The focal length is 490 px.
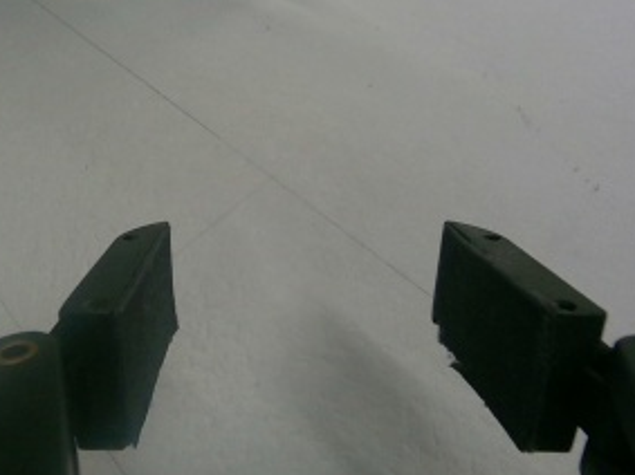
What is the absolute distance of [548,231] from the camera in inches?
6.59

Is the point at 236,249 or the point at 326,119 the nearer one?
the point at 236,249

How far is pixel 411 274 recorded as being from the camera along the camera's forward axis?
0.156 metres

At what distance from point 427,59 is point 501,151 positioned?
0.055 m

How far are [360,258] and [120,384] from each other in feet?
0.328

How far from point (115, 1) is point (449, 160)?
0.587 feet

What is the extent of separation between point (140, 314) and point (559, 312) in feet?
0.203

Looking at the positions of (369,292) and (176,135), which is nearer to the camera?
(369,292)

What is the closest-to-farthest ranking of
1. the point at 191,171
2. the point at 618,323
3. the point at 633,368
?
1. the point at 633,368
2. the point at 618,323
3. the point at 191,171

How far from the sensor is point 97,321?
0.217ft

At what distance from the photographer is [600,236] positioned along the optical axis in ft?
0.549

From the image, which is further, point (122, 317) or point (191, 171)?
point (191, 171)

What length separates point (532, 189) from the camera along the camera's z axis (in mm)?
177

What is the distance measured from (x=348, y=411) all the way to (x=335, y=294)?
0.034m

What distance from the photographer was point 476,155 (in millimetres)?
183

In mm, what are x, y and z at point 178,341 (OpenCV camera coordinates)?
(-41, 31, 140)

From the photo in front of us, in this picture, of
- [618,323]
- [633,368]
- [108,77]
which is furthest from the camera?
[108,77]

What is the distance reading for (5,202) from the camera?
0.535 feet

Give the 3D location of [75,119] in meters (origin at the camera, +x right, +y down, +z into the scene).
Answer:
(-0.097, -0.048, 0.185)

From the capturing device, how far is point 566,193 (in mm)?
176

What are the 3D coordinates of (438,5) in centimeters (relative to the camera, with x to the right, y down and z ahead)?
(5.6, -10.9, 23.3)

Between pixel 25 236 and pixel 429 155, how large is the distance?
0.477ft

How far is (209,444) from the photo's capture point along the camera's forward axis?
0.126 metres
